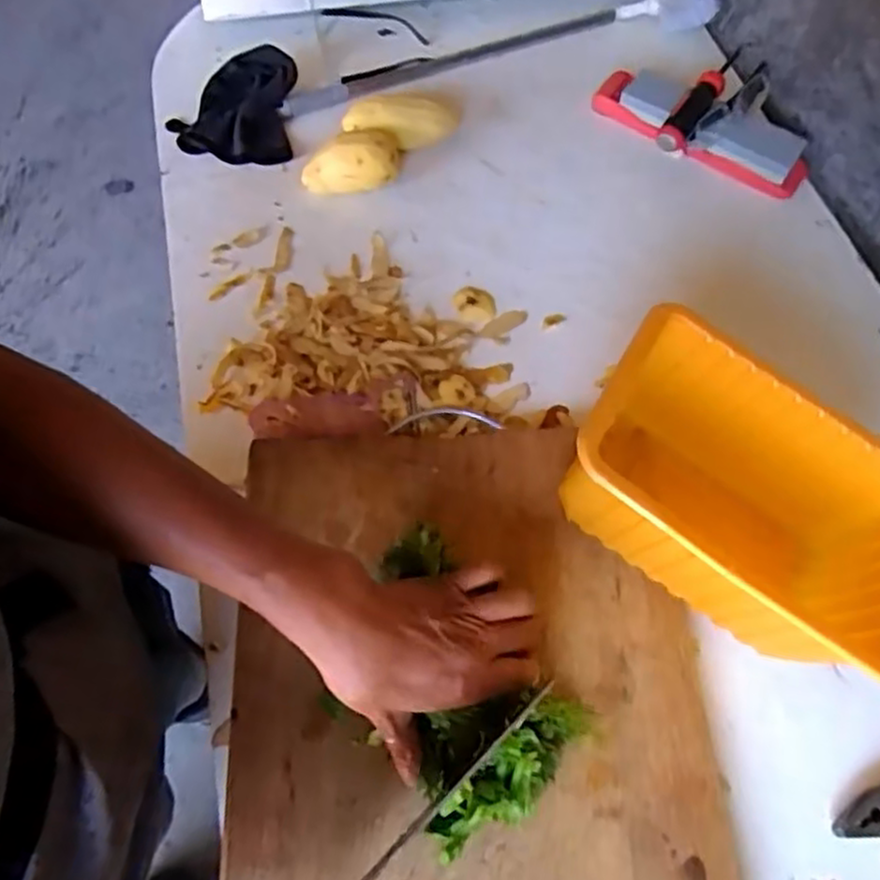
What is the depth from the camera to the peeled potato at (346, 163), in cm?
76.7
